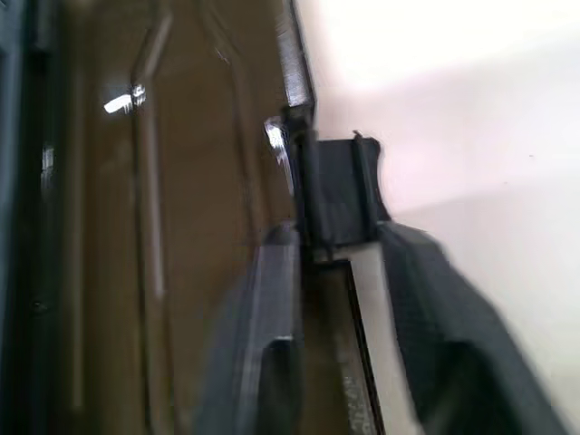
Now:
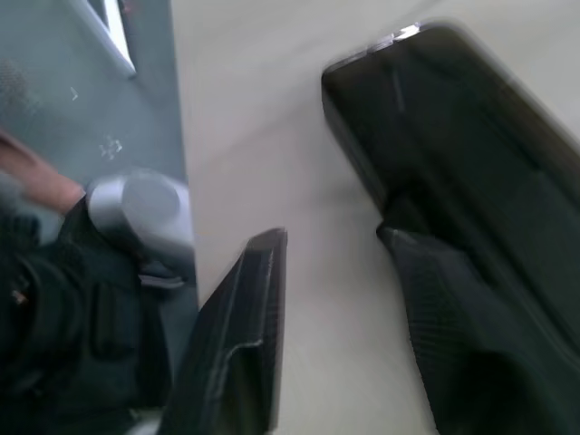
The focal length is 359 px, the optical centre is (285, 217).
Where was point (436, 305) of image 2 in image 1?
on the gripper
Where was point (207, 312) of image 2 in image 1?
on the gripper
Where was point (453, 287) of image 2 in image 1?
on the gripper
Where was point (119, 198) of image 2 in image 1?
out of view
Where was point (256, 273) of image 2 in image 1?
on the gripper
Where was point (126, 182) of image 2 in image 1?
out of view
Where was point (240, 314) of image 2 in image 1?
on the gripper
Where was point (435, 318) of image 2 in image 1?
on the gripper
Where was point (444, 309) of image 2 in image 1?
on the gripper
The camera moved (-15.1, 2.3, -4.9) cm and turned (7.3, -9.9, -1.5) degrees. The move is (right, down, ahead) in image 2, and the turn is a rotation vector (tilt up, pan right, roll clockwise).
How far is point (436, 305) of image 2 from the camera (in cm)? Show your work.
In image 1: it moves with the camera, so can't triangulate
Estimated depth ≈ 6.8 cm
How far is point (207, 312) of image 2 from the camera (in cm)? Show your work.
In image 1: it moves with the camera, so can't triangulate
Estimated depth ≈ 6.4 cm
